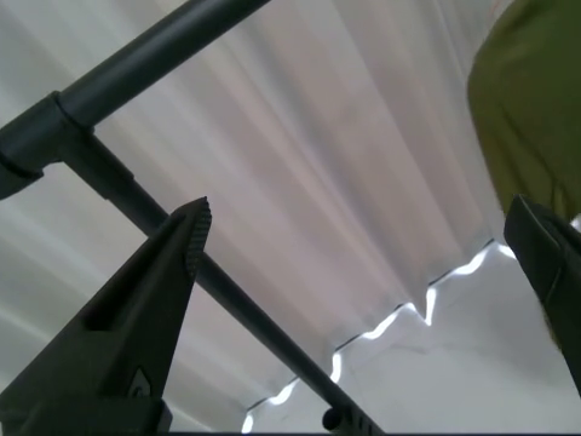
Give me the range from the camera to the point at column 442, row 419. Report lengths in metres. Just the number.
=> 1.037
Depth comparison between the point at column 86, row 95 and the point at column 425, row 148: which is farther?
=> point at column 425, row 148
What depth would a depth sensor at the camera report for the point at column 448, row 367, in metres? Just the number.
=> 1.132
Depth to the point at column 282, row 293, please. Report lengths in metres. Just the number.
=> 1.238
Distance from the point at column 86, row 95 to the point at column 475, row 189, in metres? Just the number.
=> 1.118
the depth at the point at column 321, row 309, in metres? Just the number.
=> 1.302
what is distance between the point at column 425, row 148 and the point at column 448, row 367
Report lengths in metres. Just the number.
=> 0.654
